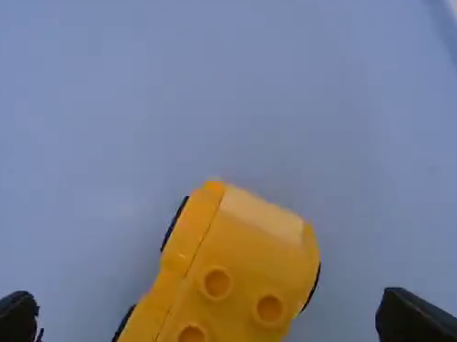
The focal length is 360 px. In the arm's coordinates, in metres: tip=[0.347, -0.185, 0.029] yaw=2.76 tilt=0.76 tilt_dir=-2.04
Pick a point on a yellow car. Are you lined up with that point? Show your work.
Yellow car: at (229, 322)
Going straight down, the gripper lands at: (205, 307)
Error right in the image ≈ 0.007 m
Error up in the image ≈ -0.005 m
Image right, in the arm's axes = (cos(yaw), sin(yaw)) = (cos(2.76), sin(2.76)) = (-0.928, 0.372)
Image up, in the arm's axes = (-sin(yaw), cos(yaw)) = (-0.372, -0.928)
Move = error right × image right + error up × image up = 0.007 × (-0.928, 0.372) + (-0.005) × (-0.372, -0.928) = (-0.005, 0.007) m
New position = tip + move = (0.347, -0.185) + (-0.005, 0.007) = (0.342, -0.178) m
Length of the move = √((-0.005)² + 0.007²) = 0.009 m
Lined up (within 0.02 m)? 0.009 < 0.02, so yes
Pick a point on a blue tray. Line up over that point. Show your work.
Blue tray: at (97, 91)
Going straight down, the gripper lands at: (205, 307)
Error right in the image ≈ -0.052 m
Error up in the image ≈ 0.103 m
Image right, in the arm's axes = (cos(yaw), sin(yaw)) = (cos(2.76), sin(2.76)) = (-0.928, 0.372)
Image up, in the arm's axes = (-sin(yaw), cos(yaw)) = (-0.372, -0.928)
Move = error right × image right + error up × image up = -0.052 × (-0.928, 0.372) + 0.103 × (-0.372, -0.928) = (0.010, -0.115) m
New position = tip + move = (0.347, -0.185) + (0.010, -0.115) = (0.357, -0.300) m
Length of the move = √(0.010² + (-0.115)²) = 0.115 m
Lined up before the move (within 0.02 m)? 0.115 ≥ 0.02, so no
